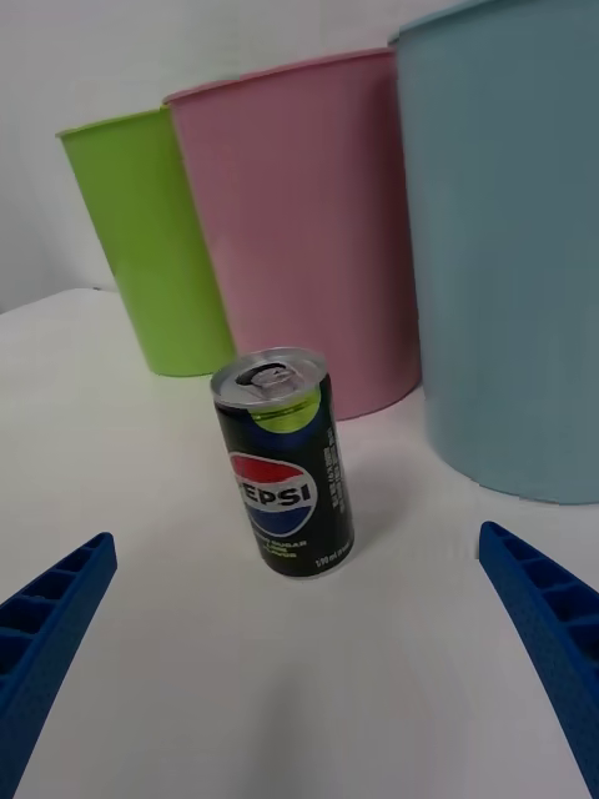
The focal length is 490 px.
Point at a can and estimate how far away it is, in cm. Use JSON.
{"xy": [277, 422], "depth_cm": 19.8}
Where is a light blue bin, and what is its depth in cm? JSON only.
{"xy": [502, 129], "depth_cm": 18.1}
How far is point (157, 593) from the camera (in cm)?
25.3
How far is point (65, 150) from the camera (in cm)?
39.6
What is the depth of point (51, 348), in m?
0.63
